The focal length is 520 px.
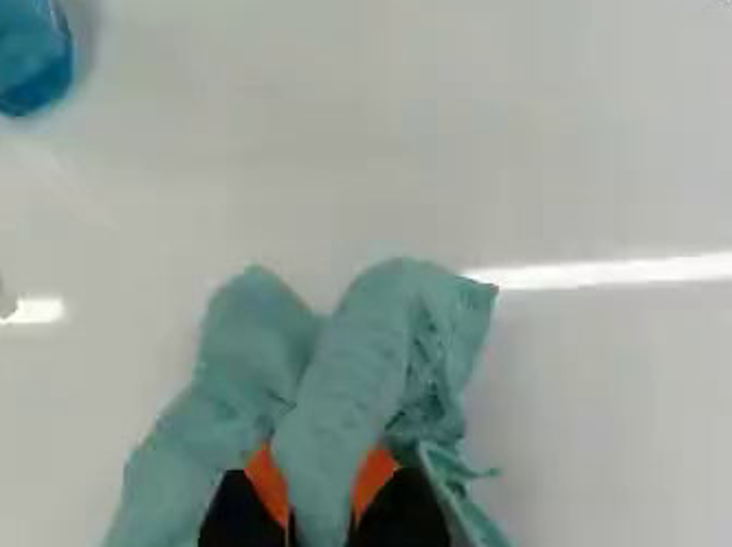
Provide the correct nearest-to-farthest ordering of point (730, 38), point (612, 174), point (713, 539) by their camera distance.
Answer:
point (713, 539) < point (612, 174) < point (730, 38)

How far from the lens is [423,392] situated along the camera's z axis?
0.168 metres

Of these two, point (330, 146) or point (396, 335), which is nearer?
point (396, 335)

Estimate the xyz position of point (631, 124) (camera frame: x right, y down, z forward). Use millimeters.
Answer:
(142, -78, 315)

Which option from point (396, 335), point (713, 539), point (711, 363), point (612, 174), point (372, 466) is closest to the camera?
point (372, 466)

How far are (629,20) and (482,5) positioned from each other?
8.5 centimetres

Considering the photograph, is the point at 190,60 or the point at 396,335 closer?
the point at 396,335

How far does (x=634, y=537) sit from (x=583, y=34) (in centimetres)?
27.4

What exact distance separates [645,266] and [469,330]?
14.3cm

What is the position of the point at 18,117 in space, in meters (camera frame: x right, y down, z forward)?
(-0.193, -0.086, 0.292)

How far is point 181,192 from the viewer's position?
0.279 m

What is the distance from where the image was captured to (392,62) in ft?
1.057

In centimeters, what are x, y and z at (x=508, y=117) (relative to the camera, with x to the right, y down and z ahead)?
(7.6, -8.2, 31.2)

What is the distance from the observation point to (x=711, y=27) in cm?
34.6

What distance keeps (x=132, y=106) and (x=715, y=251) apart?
31.5 centimetres

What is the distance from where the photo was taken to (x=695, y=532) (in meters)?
0.227

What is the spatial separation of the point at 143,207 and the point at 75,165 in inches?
1.84

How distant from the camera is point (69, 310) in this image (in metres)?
0.248

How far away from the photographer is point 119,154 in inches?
11.27

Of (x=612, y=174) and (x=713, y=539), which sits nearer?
(x=713, y=539)

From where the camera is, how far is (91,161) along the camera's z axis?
0.930ft

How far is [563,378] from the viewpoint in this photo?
0.252 meters

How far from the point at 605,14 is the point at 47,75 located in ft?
1.030
